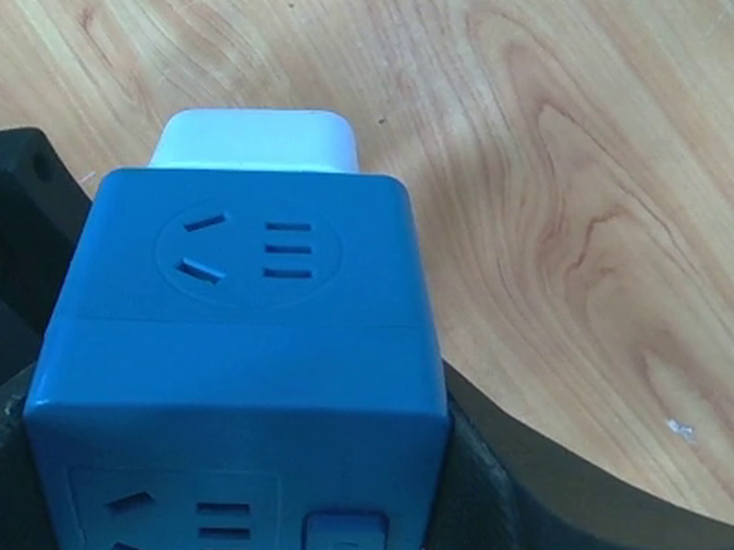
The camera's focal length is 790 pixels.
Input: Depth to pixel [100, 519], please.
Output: Depth: 11.7 cm.
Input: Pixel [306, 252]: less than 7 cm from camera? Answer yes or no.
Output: no
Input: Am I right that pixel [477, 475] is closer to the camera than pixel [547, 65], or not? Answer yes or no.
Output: yes
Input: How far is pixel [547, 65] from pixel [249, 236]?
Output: They're about 16.3 cm apart.
